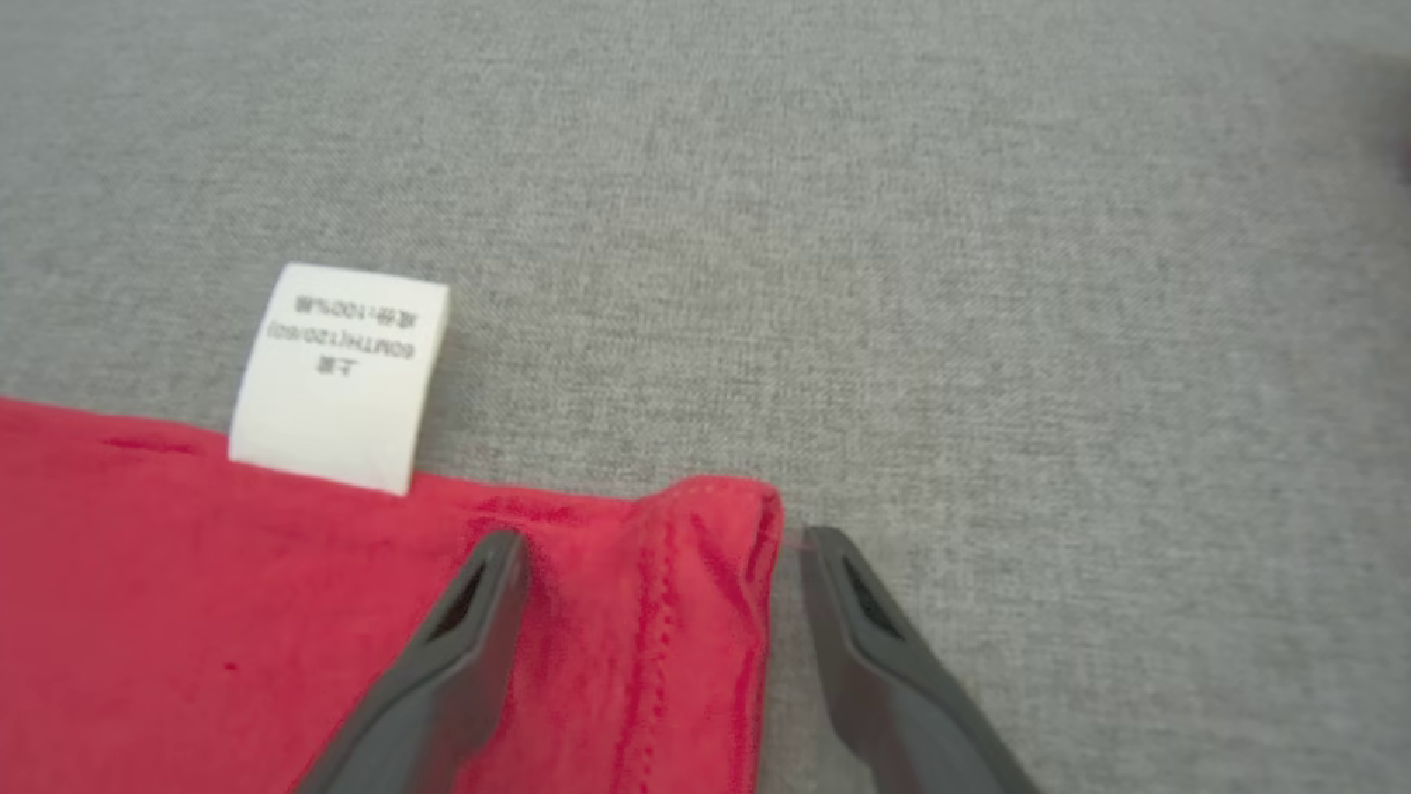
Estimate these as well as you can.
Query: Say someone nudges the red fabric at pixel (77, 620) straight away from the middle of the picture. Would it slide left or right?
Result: Left.
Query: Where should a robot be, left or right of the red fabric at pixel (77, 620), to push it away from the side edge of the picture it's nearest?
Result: Left.
